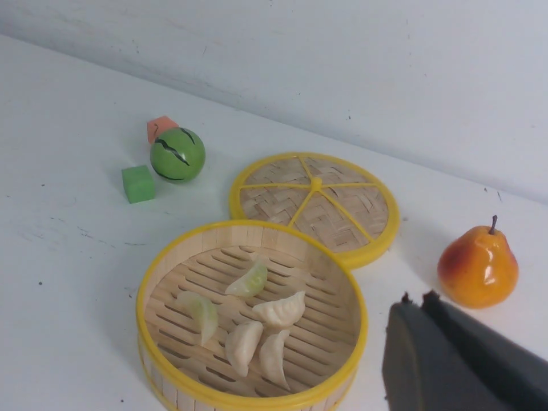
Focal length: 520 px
### What does the dumpling seen at column 241, row 340 measure lengthwise (centimeters)?
Roughly 4.4 cm

### What width must the gripper clear to close on the dumpling seen at column 241, row 340 (centimeters)?
Roughly 3.1 cm

